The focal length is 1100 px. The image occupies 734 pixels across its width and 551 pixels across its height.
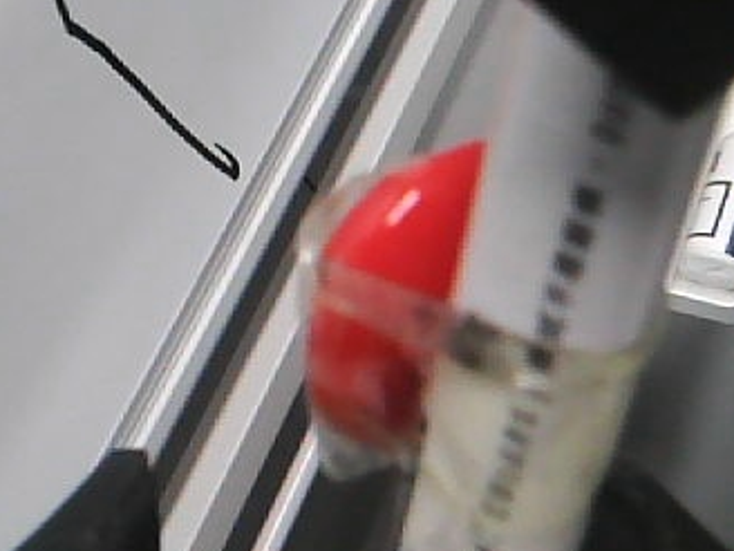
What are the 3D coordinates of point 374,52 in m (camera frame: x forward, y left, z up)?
(0.417, -0.003, 0.085)

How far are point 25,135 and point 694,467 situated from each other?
3.130ft

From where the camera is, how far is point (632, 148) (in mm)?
65

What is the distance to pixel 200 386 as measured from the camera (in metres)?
0.36

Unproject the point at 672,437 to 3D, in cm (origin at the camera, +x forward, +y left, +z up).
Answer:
(112.8, -30.9, -16.3)

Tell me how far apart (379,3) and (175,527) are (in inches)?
7.63

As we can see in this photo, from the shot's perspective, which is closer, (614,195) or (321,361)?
(614,195)

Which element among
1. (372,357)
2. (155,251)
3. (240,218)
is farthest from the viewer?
(240,218)

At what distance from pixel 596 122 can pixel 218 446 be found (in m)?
0.32

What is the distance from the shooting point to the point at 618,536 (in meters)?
0.10

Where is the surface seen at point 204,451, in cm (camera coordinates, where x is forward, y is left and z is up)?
(37.5, 5.5, -5.9)

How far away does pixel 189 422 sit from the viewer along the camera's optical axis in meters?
0.36

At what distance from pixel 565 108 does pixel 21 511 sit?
27.1cm

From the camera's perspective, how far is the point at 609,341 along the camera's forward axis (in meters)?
0.07

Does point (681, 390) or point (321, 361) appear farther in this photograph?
point (681, 390)

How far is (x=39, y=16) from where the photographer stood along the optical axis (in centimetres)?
27.3

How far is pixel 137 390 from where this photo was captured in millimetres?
331

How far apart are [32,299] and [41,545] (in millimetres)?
209

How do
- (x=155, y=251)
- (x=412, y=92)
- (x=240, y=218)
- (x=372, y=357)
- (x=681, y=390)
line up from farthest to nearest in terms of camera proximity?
(x=681, y=390) → (x=412, y=92) → (x=240, y=218) → (x=155, y=251) → (x=372, y=357)

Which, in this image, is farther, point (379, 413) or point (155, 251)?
point (155, 251)

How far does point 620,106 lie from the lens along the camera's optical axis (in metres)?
0.06

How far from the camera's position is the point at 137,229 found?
1.041 ft

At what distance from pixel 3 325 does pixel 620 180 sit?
0.24 meters
